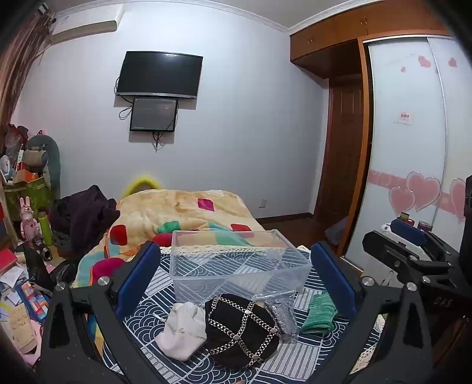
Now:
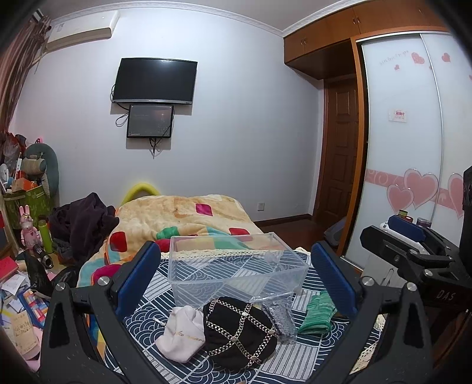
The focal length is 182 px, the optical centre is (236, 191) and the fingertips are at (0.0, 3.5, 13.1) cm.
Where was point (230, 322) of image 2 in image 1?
[232, 320]
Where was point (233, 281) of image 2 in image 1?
[235, 277]
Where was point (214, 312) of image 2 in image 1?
[217, 310]
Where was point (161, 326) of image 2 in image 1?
[161, 323]
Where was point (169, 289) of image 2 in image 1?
[170, 284]
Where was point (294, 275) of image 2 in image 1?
[297, 273]
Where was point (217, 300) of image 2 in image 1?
[220, 297]
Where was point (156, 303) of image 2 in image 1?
[156, 298]
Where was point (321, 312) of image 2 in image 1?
[323, 312]
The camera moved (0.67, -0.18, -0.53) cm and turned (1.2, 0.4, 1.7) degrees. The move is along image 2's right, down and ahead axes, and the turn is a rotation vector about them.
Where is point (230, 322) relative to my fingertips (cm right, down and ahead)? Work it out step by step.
In image 1: (232, 320)
Lens distortion: too large to triangulate
Depth by eye ≈ 19.0 cm
Right of the camera ≈ -0.8 cm
Down from the camera ≈ 16.8 cm
From the fingertips = (right, down, depth) − fingertips = (-0.8, 16.8, 19.0) − (0.0, 3.5, 13.1) = (-0.8, 13.3, 5.9) cm
Between the fingers? no
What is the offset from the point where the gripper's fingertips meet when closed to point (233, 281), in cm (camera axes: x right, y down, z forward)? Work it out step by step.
In image 1: (235, 277)
Lens distortion: small
With the camera's turn undone = (235, 277) rotated by (-1.2, -0.4, -1.7) degrees = (236, 282)
Shift in x = 236 − 233 = 3 px, too small to triangulate
Depth by eye ≈ 26.6 cm
Right of the camera ≈ -0.5 cm
Down from the camera ≈ 14.3 cm
From the fingertips = (right, down, depth) − fingertips = (-0.5, 14.3, 26.6) − (0.0, 3.5, 13.1) = (-0.5, 10.8, 13.5) cm
Between the fingers? no
